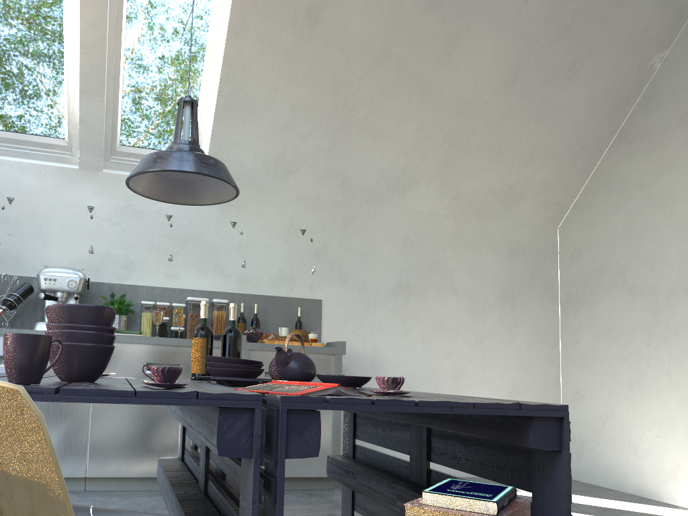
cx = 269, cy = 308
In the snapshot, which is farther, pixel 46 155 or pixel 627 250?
pixel 627 250

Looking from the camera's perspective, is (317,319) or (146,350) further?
(317,319)

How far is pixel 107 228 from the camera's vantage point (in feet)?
15.1

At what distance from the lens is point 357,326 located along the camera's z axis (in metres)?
5.07

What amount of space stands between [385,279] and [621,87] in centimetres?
246

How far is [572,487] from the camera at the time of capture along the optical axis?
16.1 feet

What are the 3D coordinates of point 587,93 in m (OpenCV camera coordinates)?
(2.60, -1.75, 4.79)

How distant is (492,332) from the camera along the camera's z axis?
541 cm

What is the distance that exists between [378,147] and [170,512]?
371 cm

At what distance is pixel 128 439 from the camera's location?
13.0ft

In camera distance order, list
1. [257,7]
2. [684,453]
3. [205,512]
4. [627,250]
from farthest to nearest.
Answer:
[627,250] > [684,453] > [257,7] > [205,512]

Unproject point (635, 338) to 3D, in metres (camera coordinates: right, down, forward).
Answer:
(2.96, 0.25, 4.78)

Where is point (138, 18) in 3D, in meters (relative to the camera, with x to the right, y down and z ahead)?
(-0.91, -2.02, 4.10)

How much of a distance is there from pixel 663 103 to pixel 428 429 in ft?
13.6

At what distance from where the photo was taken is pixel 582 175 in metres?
5.32

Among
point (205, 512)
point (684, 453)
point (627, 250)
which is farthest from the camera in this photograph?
point (627, 250)

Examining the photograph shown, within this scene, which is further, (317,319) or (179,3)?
(317,319)

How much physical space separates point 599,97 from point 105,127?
400 cm

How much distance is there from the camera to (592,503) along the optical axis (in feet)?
14.0

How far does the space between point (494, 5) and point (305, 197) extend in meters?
1.99

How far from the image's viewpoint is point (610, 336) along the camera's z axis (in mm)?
5022

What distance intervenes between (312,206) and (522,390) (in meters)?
2.57

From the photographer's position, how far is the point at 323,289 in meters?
5.02
